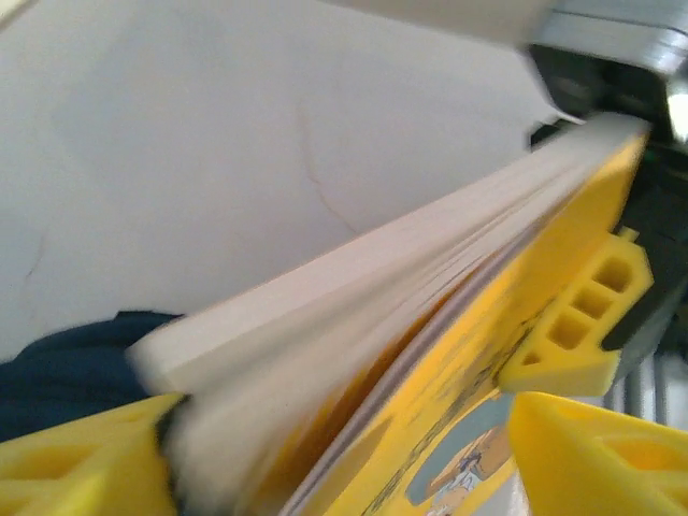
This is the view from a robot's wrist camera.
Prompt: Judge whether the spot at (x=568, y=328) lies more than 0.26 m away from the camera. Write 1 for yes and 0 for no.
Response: 0

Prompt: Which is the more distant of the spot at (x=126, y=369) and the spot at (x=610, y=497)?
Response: The spot at (x=126, y=369) is further away.

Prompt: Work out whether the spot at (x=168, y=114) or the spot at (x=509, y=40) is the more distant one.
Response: The spot at (x=509, y=40) is the more distant one.

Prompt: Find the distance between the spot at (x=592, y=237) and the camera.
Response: 0.132 m from the camera.

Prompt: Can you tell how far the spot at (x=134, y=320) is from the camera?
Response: I'd estimate 0.285 m.

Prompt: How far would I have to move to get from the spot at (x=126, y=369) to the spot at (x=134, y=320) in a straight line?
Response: Looks like 0.040 m.

